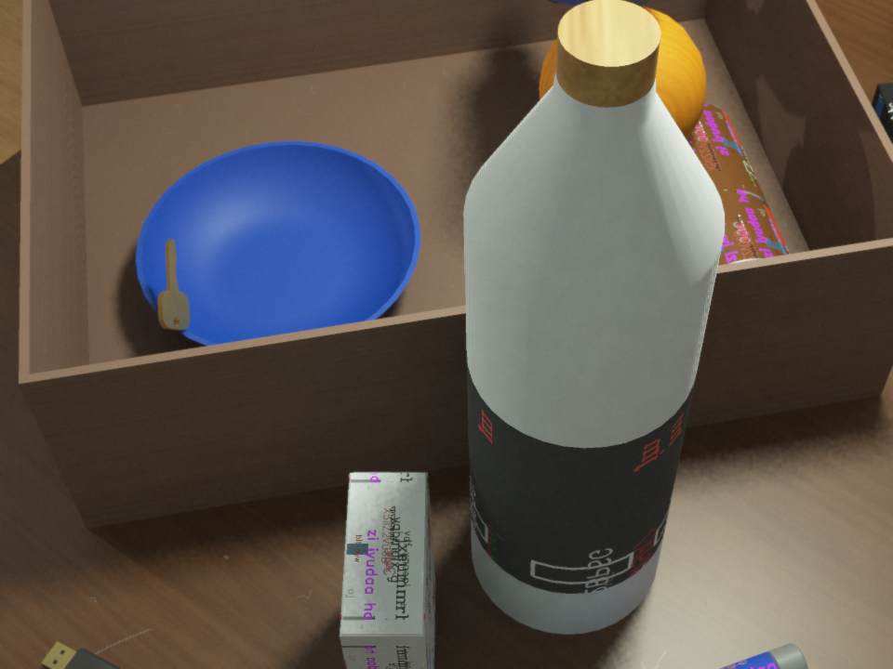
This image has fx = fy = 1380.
Length of the straight line joining the box seen at (388,573) and the bowl seen at (281,242) in m?

0.279 metres.

Checking: how far is the bottle seen at (584,329) from my camera right now in m?

0.446 metres.

what is distance of the box seen at (388,573) to the camera
(in m)

0.534 metres.

Measure how far the bottle seen at (584,329) and the key seen at (173,299) are from each other. (in m)

0.300 metres.

What is the direct line distance between the point at (165,347) and the point at (181,562) in m?

0.128 metres.

What's the camera depth reading for the bowl seen at (281,242) in m?

0.763 metres.

Between the point at (219,255) and the point at (53,348), which is nearer the lens?

The point at (53,348).

